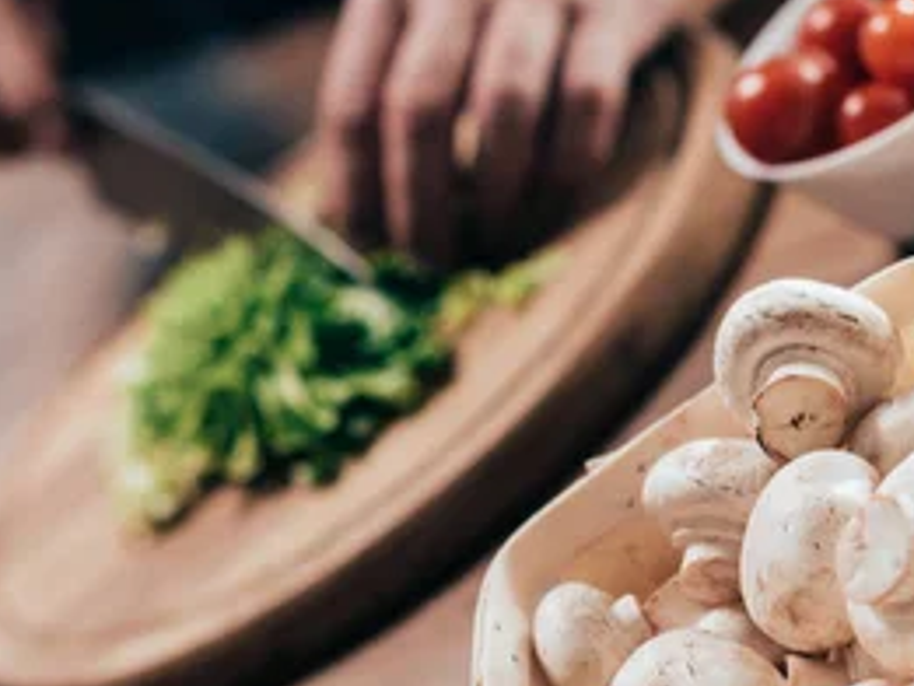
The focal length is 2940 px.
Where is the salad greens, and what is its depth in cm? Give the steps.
Location: (285, 365)
Endpoints: (117, 442), (548, 257)
Size in pixels = √((548 − 117)² + (442 − 257)²) = 469 px
Actual size ≈ 16.3 cm
Depth = focal length × actual size / size in pixels = 2940 × 16.3 / 469 = 102.2 cm
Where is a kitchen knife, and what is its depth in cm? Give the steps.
Location: (187, 183)
Endpoints: (71, 124), (372, 278)
Size in pixels = √((372 − 71)² + (278 − 124)²) = 338 px
Actual size ≈ 13.1 cm
Depth = focal length × actual size / size in pixels = 2940 × 13.1 / 338 = 113.9 cm
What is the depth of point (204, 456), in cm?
101.8
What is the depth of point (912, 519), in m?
0.66
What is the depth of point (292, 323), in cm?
101.6
